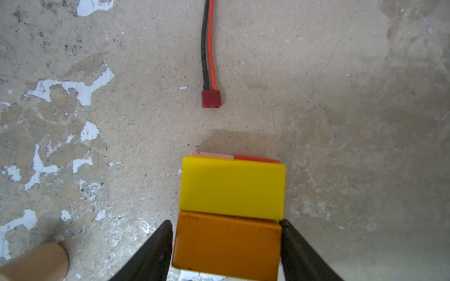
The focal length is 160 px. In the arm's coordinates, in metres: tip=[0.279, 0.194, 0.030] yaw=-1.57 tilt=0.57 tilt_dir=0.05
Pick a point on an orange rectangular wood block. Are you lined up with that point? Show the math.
Orange rectangular wood block: pixel (226, 245)
Going straight down, the gripper lands at: (222, 230)
Error right in the picture ≈ 0.003 m
Error up in the picture ≈ -0.003 m
Picture right, in the arm's axes = (cos(yaw), sin(yaw)) = (cos(-1.57), sin(-1.57)) = (0.001, -1.000)
Picture up, in the arm's axes = (-sin(yaw), cos(yaw)) = (1.000, 0.001)
Move = error right × picture right + error up × picture up = 0.003 × (0.001, -1.000) + (-0.003) × (1.000, 0.001) = (-0.003, -0.003) m
Target = tip + move = (0.279, 0.194) + (-0.003, -0.003) = (0.276, 0.191) m
Distance to move = √((-0.003)² + (-0.003)²) = 0.004 m
Lined up (within 0.02 m)? 0.004 < 0.02, so yes
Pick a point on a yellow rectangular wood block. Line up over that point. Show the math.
Yellow rectangular wood block: pixel (232, 187)
Going straight down, the gripper lands at: (222, 230)
Error right in the picture ≈ 0.006 m
Error up in the picture ≈ 0.025 m
Picture right, in the arm's axes = (cos(yaw), sin(yaw)) = (cos(-1.57), sin(-1.57)) = (0.001, -1.000)
Picture up, in the arm's axes = (-sin(yaw), cos(yaw)) = (1.000, 0.001)
Move = error right × picture right + error up × picture up = 0.006 × (0.001, -1.000) + 0.025 × (1.000, 0.001) = (0.025, -0.006) m
Target = tip + move = (0.279, 0.194) + (0.025, -0.006) = (0.304, 0.188) m
Distance to move = √(0.025² + (-0.006)²) = 0.026 m
Already lined up (within 0.02 m)? 0.026 ≥ 0.02, so no
